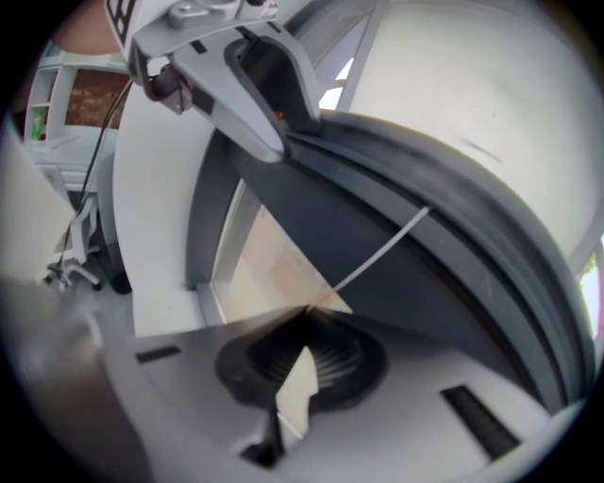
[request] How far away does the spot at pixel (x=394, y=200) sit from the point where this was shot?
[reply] Approx. 73 mm.
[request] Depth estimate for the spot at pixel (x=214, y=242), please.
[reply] Approx. 499 mm.
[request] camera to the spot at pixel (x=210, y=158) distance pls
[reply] Approx. 314 mm.
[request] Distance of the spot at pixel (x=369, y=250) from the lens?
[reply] Approx. 89 mm.
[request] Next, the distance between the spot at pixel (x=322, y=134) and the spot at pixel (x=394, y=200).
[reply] Approx. 85 mm.
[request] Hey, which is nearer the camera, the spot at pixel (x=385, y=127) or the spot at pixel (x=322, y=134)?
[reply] The spot at pixel (x=385, y=127).
